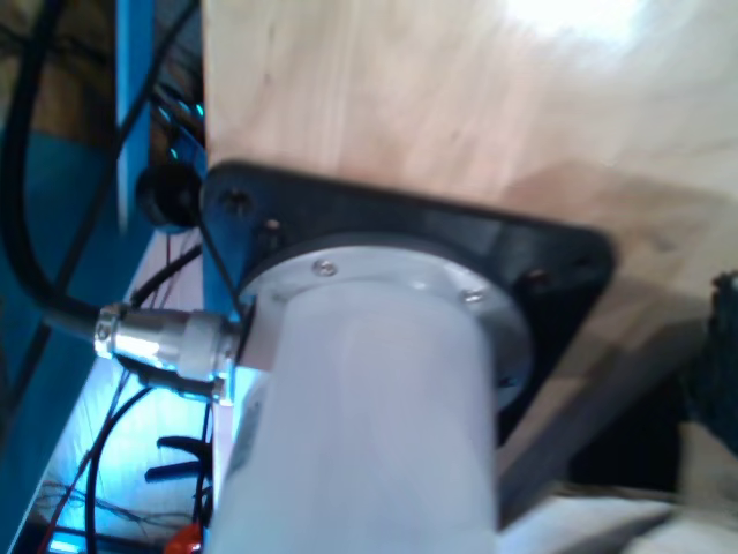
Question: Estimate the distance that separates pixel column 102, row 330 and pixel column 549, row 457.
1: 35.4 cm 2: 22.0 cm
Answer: 2

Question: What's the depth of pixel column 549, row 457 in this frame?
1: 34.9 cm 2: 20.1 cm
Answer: 1

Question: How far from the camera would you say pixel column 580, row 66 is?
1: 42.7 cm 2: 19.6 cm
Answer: 2

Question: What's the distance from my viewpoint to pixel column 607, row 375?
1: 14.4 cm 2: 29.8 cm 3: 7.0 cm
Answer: 2

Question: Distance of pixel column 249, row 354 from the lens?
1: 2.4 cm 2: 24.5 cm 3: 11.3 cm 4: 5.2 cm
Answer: 2

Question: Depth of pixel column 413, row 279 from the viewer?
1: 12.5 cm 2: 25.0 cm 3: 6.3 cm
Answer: 2

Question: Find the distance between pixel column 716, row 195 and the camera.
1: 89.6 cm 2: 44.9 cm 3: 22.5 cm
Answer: 3

